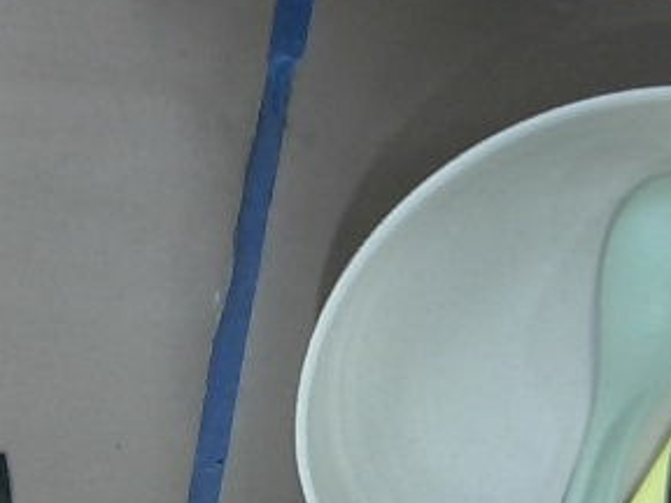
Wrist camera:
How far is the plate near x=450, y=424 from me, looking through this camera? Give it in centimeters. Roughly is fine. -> 35 cm
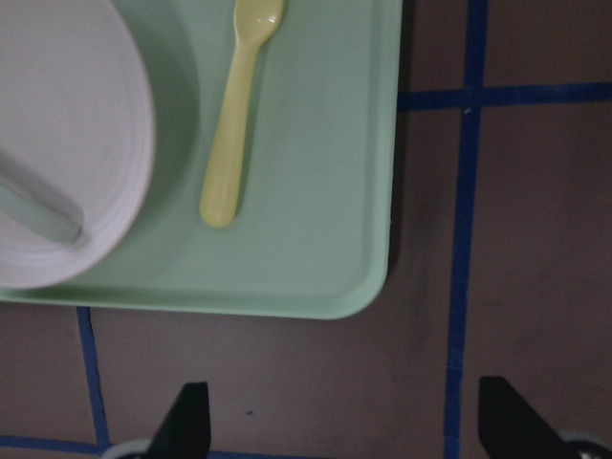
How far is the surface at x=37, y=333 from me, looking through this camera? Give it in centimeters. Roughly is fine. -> 30 cm
